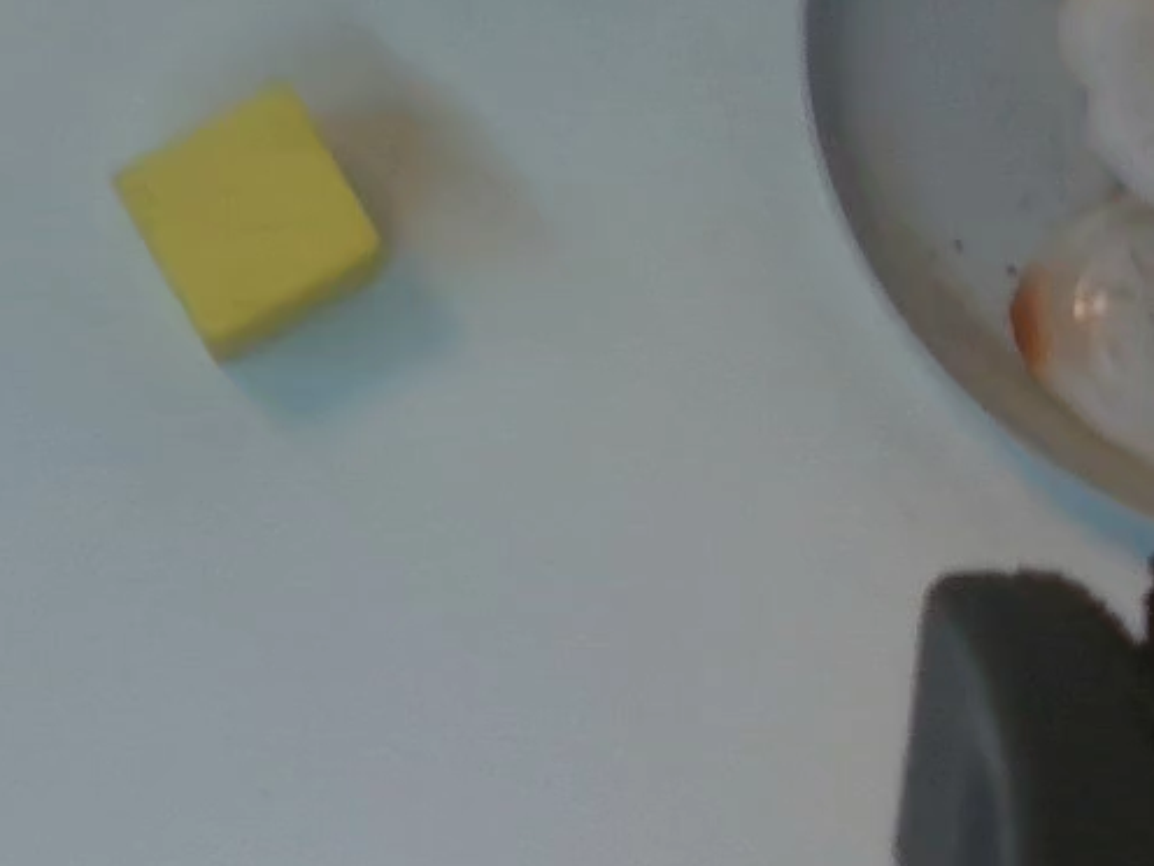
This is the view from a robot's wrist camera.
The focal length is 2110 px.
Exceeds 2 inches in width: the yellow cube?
No
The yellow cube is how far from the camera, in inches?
The depth is 14.1 inches.
